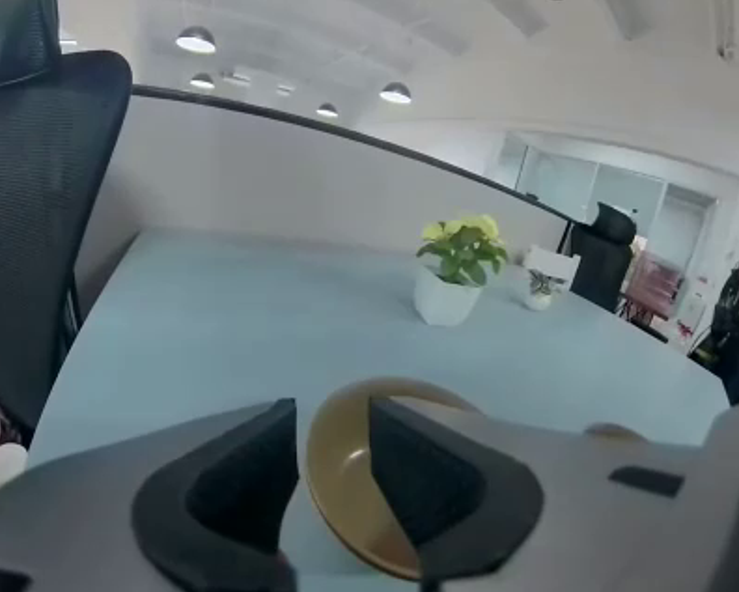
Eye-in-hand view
how much deeper in the frame is the surface at 446,193 than the surface at 252,114
Answer: 319 mm
The surface at 176,221 — depth?
Answer: 424 mm
How far does the camera sit from the surface at 348,310?
Answer: 358 mm
From the camera's viewpoint, is the surface at 515,303 closer in than the surface at 495,86? (yes/no)
Answer: yes
Tell me how far into the scene the surface at 269,2 sits, measured from the camera.
Answer: 2527 mm
For the log: distance between the surface at 495,86 and the surface at 446,193?
Answer: 4026 mm
